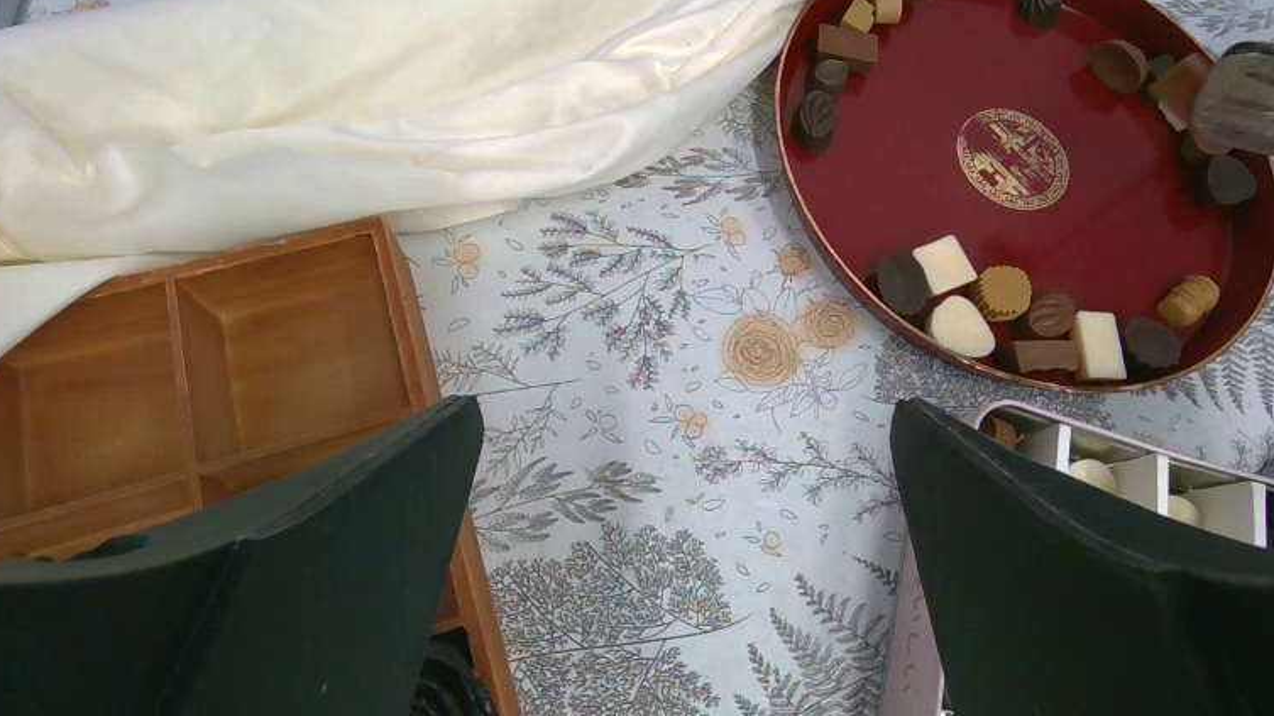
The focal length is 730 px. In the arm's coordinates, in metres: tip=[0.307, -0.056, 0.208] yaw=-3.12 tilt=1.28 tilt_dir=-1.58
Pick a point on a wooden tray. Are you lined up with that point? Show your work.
Wooden tray: at (227, 368)
Spot straight below the gripper: (642, 532)
Offset right in the picture ≈ -0.193 m
Offset up in the picture ≈ 0.067 m
Picture right, in the arm's axes = (cos(yaw), sin(yaw)) = (cos(-3.12), sin(-3.12)) = (-1.000, -0.022)
Picture up, in the arm's axes = (-sin(yaw), cos(yaw)) = (0.022, -1.000)
Move = offset right × picture right + offset up × picture up = -0.193 × (-1.000, -0.022) + 0.067 × (0.022, -1.000) = (0.194, -0.063) m
Goal = tip + move = (0.307, -0.056) + (0.194, -0.063) = (0.501, -0.119) m
Length of the move = √(0.194² + (-0.063)²) = 0.204 m
Lined up (within 0.02 m)? 0.204 ≥ 0.02, so no
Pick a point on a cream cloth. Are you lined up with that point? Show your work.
Cream cloth: at (437, 73)
Spot straight below the gripper: (642, 532)
Offset right in the picture ≈ -0.114 m
Offset up in the picture ≈ 0.221 m
Picture right, in the arm's axes = (cos(yaw), sin(yaw)) = (cos(-3.12), sin(-3.12)) = (-1.000, -0.022)
Picture up, in the arm's axes = (-sin(yaw), cos(yaw)) = (0.022, -1.000)
Move = offset right × picture right + offset up × picture up = -0.114 × (-1.000, -0.022) + 0.221 × (0.022, -1.000) = (0.119, -0.218) m
Goal = tip + move = (0.307, -0.056) + (0.119, -0.218) = (0.426, -0.274) m
Length of the move = √(0.119² + (-0.218)²) = 0.248 m
Lined up (within 0.02 m)? 0.248 ≥ 0.02, so no
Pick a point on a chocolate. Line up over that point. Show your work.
Chocolate: at (816, 115)
Spot straight below the gripper: (642, 532)
Offset right in the picture ≈ 0.088 m
Offset up in the picture ≈ 0.224 m
Picture right, in the arm's axes = (cos(yaw), sin(yaw)) = (cos(-3.12), sin(-3.12)) = (-1.000, -0.022)
Picture up, in the arm's axes = (-sin(yaw), cos(yaw)) = (0.022, -1.000)
Move = offset right × picture right + offset up × picture up = 0.088 × (-1.000, -0.022) + 0.224 × (0.022, -1.000) = (-0.083, -0.226) m
Goal = tip + move = (0.307, -0.056) + (-0.083, -0.226) = (0.224, -0.282) m
Length of the move = √((-0.083)² + (-0.226)²) = 0.241 m
Already lined up (within 0.02 m)? 0.241 ≥ 0.02, so no
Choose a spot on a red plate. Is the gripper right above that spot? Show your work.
Red plate: at (1109, 241)
Spot straight below the gripper: (642, 532)
Offset right in the picture ≈ 0.264 m
Offset up in the picture ≈ 0.166 m
Picture right, in the arm's axes = (cos(yaw), sin(yaw)) = (cos(-3.12), sin(-3.12)) = (-1.000, -0.022)
Picture up, in the arm's axes = (-sin(yaw), cos(yaw)) = (0.022, -1.000)
Move = offset right × picture right + offset up × picture up = 0.264 × (-1.000, -0.022) + 0.166 × (0.022, -1.000) = (-0.260, -0.172) m
Goal = tip + move = (0.307, -0.056) + (-0.260, -0.172) = (0.047, -0.228) m
Length of the move = √((-0.260)² + (-0.172)²) = 0.312 m
Lined up (within 0.02 m)? 0.312 ≥ 0.02, so no
